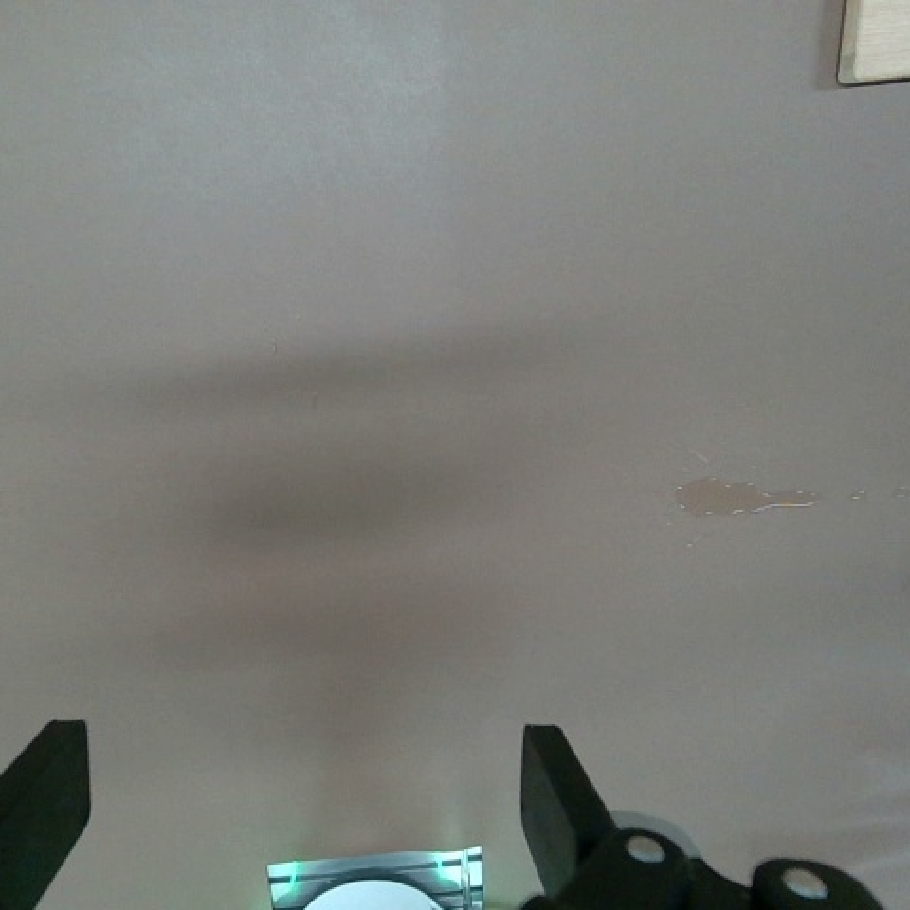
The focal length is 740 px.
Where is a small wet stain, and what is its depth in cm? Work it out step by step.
Pixel: (704, 497)
Edges: (677, 497), (818, 497)
Size in the image = 818 - 677 = 141 px
Physical size ≈ 11.0 cm
Depth = focal length · physical size / size in the image = 740 · 11.0 / 141 = 57.7 cm
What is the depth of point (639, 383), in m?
0.52
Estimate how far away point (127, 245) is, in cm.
47.7
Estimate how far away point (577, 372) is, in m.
0.52
